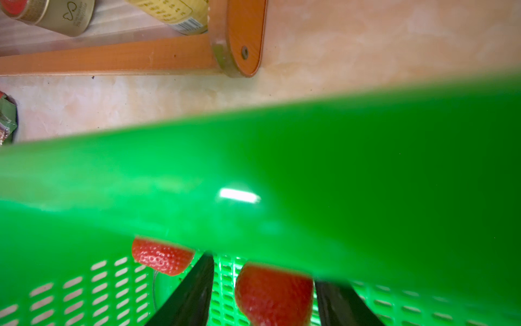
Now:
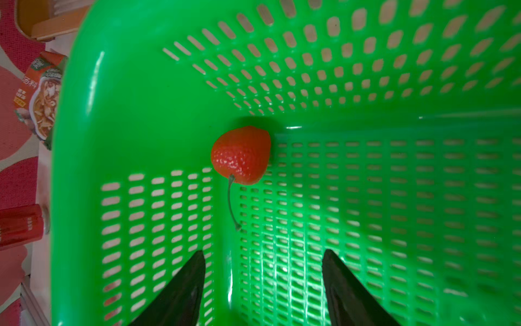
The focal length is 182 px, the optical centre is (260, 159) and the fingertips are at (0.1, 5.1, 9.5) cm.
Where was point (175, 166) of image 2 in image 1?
[98, 259]
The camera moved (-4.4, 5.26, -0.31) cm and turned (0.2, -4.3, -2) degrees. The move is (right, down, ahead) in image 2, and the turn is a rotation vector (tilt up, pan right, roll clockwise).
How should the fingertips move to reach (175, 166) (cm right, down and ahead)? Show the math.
Match in image 1: (98, 259)
Lens distortion: small
With the camera's turn undone = (98, 259) rotated by (-0.2, 4.3, 2) degrees = (118, 249)
Parallax in y = 249 − 166 = 83 px
Pixels from centre = 249 − 159 = 90 px
Depth = (focal length × move down − pixels from centre × move ahead) / parallax = (182 × 5.26 − 90 × (-0.31)) / 83 = (957.32 − (-27.9)) / 83 = 985.22 / 83 = 11.9 cm
Right of the camera = (x − centre x) × depth / focal length = (175 − 260) × 11.9 / 182 = -5.6 cm
Down from the camera = (y − centre y) × depth / focal length = (166 − 159) × 11.9 / 182 = 0.5 cm
From the fingertips = (right, down, depth) − fingertips = (-5.6, 0.5, 11.9) − (0.1, 5.1, 9.5) = (-5.7, -4.6, 2.4) cm
Between the fingers? no
